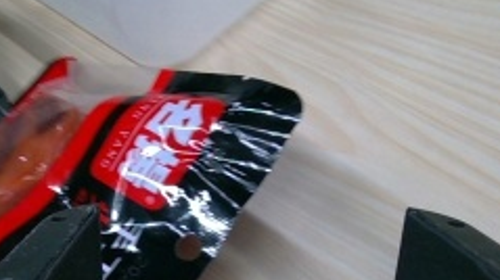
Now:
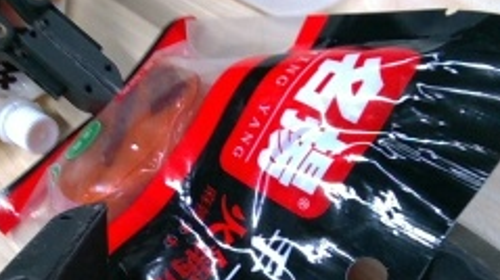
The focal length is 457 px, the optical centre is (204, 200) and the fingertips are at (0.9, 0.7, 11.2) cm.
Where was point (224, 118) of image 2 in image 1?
[95, 139]
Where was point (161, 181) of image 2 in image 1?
[44, 185]
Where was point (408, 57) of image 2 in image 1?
[218, 104]
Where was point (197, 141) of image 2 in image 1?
[74, 155]
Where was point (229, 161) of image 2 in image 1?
[97, 170]
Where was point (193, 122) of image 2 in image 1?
[71, 141]
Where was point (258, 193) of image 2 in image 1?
[118, 193]
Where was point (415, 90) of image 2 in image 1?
[221, 126]
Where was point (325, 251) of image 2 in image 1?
[163, 231]
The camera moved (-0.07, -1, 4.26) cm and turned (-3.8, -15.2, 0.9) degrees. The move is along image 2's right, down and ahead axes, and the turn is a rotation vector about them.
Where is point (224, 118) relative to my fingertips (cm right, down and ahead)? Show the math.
Same point in image 1: (95, 139)
Lens distortion: small
With the camera's turn undone = (95, 139) rotated by (3.8, 15.2, -0.9) degrees = (217, 111)
Disparity in x = 217 − 224 = -7 px, too small to triangulate
Depth ≈ 11.7 cm
Right of the camera = (x − centre x) × depth ÷ focal length = (224 − 204) × 11.7 ÷ 457 = 0.5 cm
Down from the camera = (y − centre y) × depth ÷ focal length = (118 − 200) × 11.7 ÷ 457 = -2.1 cm
Offset = (right, down, depth) − fingertips = (0.5, -2.1, 11.7) − (0.9, 0.7, 11.2) = (-0.4, -2.8, 0.5) cm
Between the fingers? no
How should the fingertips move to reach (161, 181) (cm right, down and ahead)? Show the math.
Same point in image 1: (44, 185)
Lens distortion: small
With the camera's turn undone = (44, 185) rotated by (3.8, 15.2, -0.9) degrees = (171, 157)
Disparity in y = 157 − 181 = -24 px
Pixels from centre = 157 − 200 = -43 px
Depth = (focal length × move down − pixels from centre × move ahead) ÷ disparity = (457 × (-1) − (-43) × 4.26) ÷ (-24) = (-457 − (-183.18)) ÷ (-24) = -273.82 ÷ (-24) = 11.4 cm
Right of the camera = (x − centre x) × depth ÷ focal length = (161 − 204) × 11.4 ÷ 457 = -1.1 cm
Down from the camera = (y − centre y) × depth ÷ focal length = (181 − 200) × 11.4 ÷ 457 = -0.5 cm
Offset = (right, down, depth) − fingertips = (-1.1, -0.5, 11.4) − (0.9, 0.7, 11.2) = (-2.0, -1.2, 0.2) cm
Between the fingers? maybe
